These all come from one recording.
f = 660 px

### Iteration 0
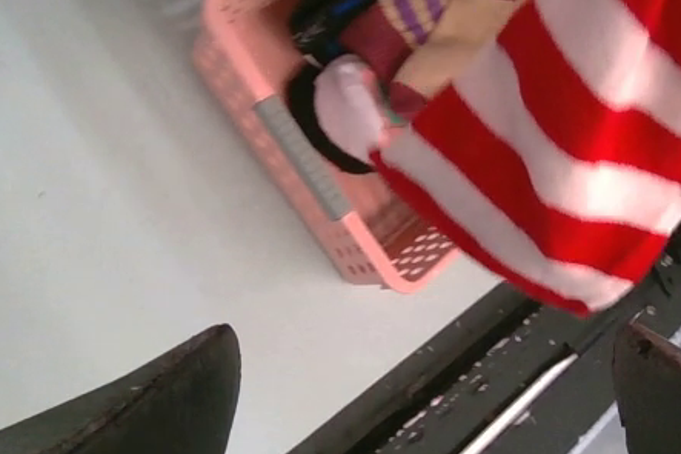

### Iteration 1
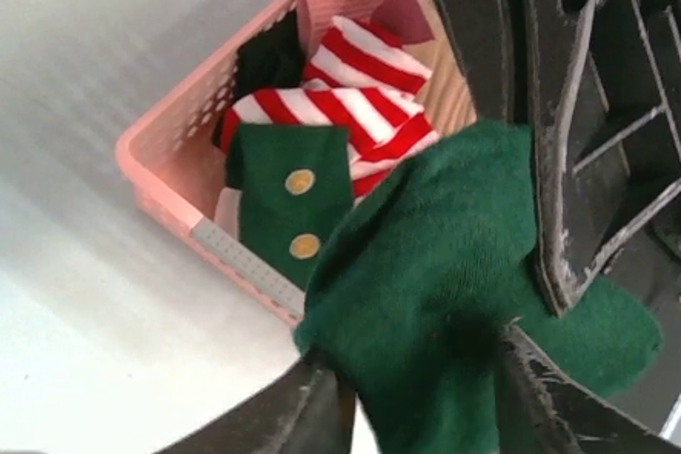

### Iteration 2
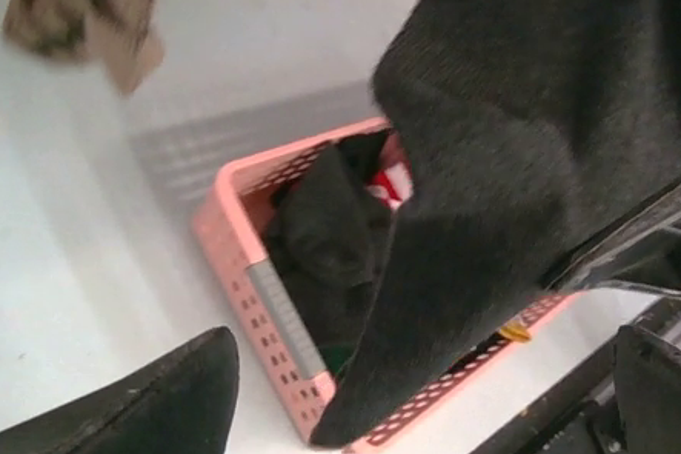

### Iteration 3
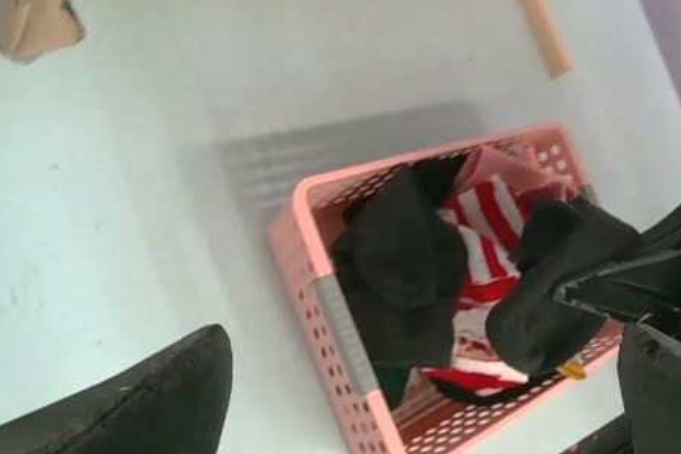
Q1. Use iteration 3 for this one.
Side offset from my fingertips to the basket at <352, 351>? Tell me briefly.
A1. Approximately 48 mm to the left.

